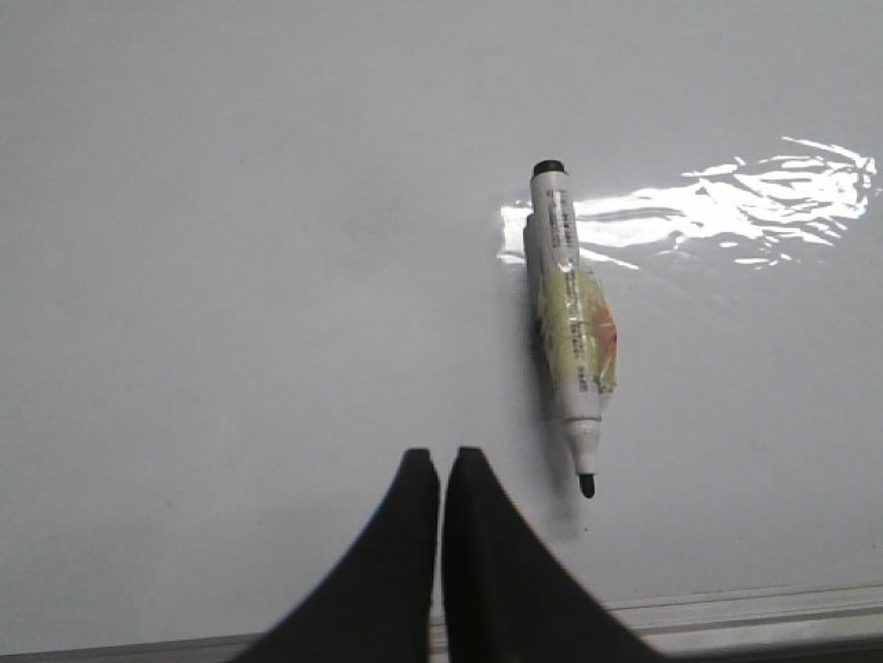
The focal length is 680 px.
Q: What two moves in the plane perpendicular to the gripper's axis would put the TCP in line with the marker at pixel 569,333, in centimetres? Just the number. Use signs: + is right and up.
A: 4.7, -2.3
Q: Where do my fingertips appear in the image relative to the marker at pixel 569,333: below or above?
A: below
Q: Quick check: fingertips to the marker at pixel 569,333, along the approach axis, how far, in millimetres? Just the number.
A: 126
